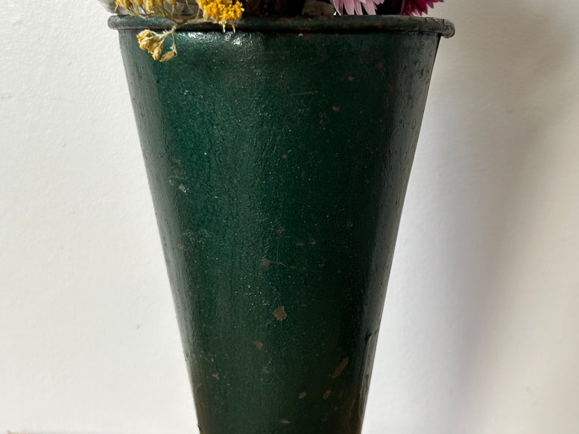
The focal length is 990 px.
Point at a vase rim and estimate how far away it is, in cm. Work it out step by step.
Location: (295, 24)
Edges: (109, 24), (453, 24)
Size in the image = 453 - 109 = 344 px
True size: about 12.9 cm
Depth = focal length * true size / size in the image = 990 * 12.9 / 344 = 37.1 cm
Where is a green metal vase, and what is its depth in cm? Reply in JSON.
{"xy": [279, 316], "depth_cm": 41.4}
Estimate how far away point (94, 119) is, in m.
0.55
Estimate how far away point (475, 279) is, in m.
0.58
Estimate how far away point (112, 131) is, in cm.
55.5
